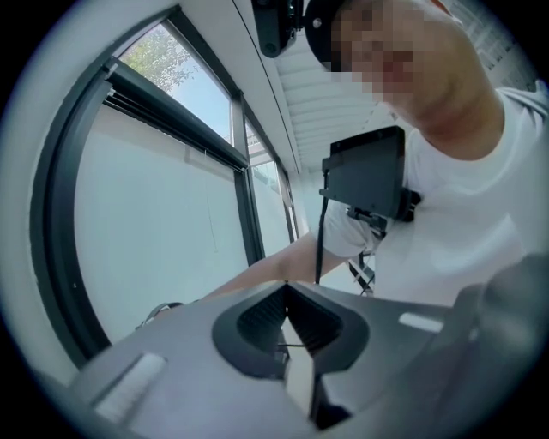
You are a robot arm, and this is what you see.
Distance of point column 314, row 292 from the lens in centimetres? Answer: 7.7 centimetres
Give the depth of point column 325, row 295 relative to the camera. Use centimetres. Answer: 7.2 centimetres
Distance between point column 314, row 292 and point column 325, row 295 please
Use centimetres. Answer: 0.8 centimetres
